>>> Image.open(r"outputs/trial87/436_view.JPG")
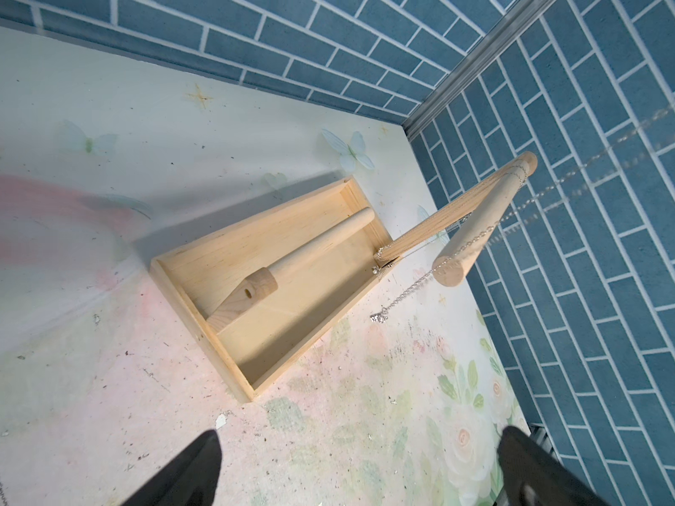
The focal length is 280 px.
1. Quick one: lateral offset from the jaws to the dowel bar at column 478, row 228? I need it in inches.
right: 2.8
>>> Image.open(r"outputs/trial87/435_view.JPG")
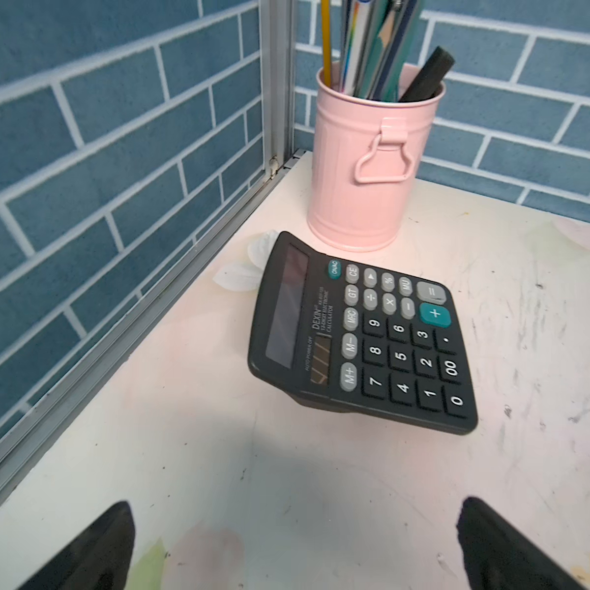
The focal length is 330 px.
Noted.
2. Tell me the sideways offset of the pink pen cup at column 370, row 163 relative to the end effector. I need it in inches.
right: 2.2
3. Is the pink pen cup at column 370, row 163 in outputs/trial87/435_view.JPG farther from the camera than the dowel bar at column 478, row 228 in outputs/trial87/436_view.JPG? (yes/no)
yes
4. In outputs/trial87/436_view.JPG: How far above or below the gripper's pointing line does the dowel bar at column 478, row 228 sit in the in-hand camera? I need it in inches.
up: 1.2
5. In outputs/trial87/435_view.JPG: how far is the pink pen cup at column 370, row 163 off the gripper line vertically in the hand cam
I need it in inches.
up: 2.8
